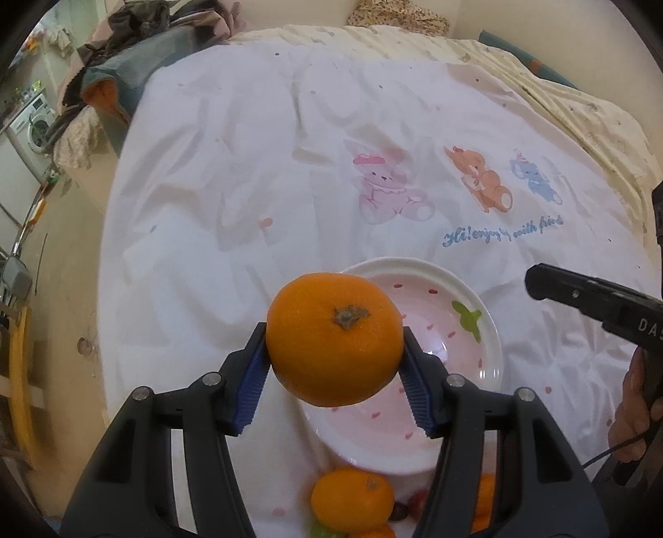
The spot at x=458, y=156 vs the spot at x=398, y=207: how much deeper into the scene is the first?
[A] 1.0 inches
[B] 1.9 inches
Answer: B
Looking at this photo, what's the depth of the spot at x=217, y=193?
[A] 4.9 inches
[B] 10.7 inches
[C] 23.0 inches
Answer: B
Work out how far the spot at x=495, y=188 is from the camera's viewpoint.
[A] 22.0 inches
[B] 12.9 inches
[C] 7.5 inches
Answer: B
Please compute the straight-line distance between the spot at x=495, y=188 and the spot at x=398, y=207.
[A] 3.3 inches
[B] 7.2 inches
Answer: B
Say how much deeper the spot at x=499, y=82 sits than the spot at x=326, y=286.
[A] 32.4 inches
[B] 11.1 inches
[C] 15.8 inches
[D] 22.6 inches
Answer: C
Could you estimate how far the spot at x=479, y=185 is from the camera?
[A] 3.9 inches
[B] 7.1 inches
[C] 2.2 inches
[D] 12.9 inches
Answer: D
